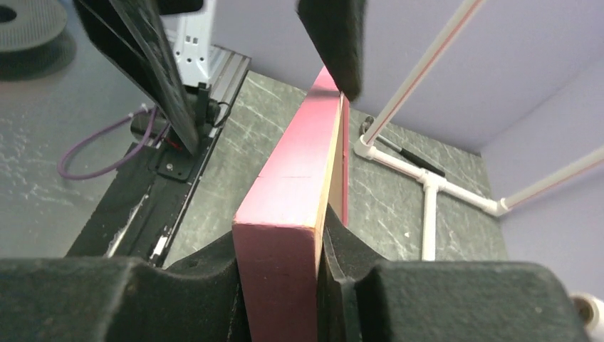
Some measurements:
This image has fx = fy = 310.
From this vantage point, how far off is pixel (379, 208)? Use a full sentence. Pixel (379, 208) sits 669 mm from the camera.
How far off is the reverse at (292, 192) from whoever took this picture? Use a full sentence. From where the picture was taken, the reverse at (292, 192) is about 86 mm away.
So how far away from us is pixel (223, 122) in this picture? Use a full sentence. The estimated depth of pixel (223, 122) from the camera is 648 mm.
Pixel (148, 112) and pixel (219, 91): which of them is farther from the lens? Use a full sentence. Of pixel (148, 112) and pixel (219, 91), the one with the larger depth is pixel (219, 91).
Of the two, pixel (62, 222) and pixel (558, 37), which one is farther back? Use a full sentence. Between pixel (62, 222) and pixel (558, 37), the more distant from the lens is pixel (558, 37).
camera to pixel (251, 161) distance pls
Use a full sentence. Measured from the camera, pixel (251, 161) is 627 mm away.
